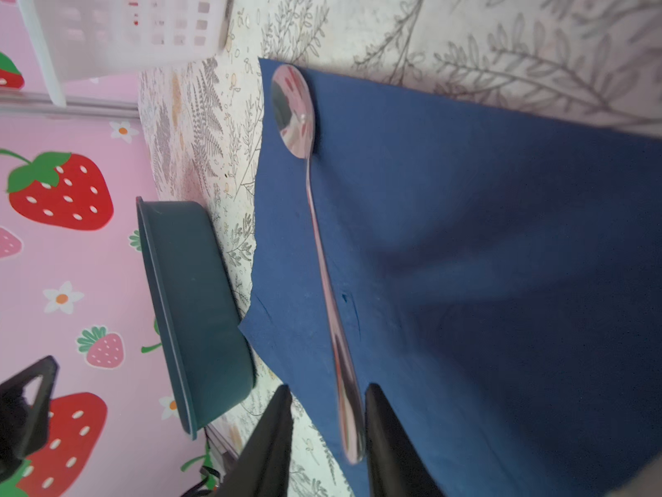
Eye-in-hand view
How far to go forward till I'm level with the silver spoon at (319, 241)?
6 cm
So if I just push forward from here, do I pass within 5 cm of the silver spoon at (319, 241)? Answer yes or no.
Yes
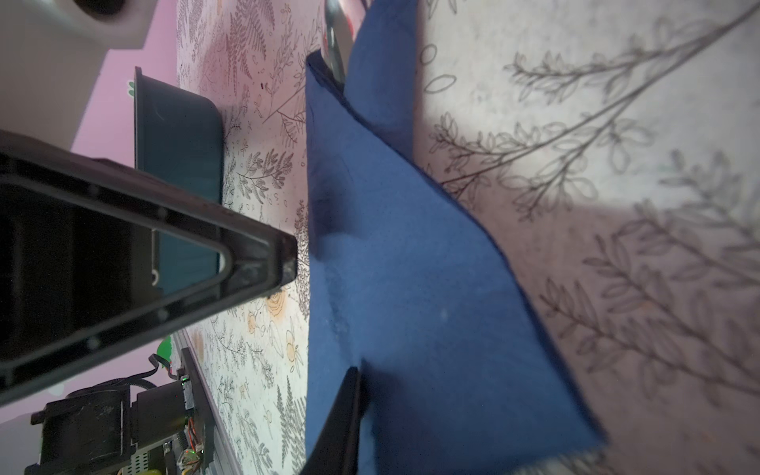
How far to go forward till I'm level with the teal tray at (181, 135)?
19 cm
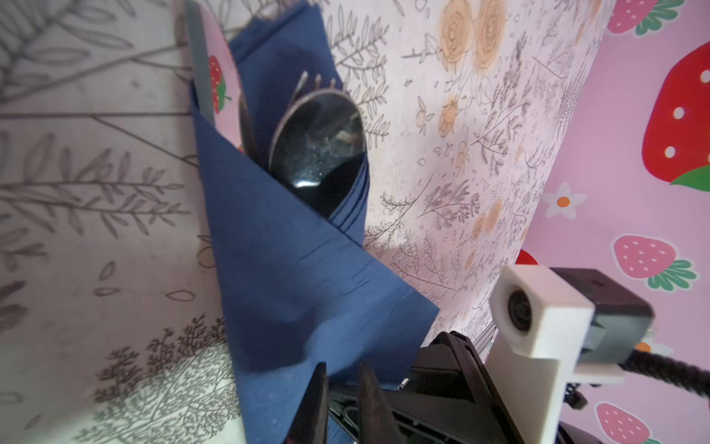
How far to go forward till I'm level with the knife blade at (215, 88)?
1 cm
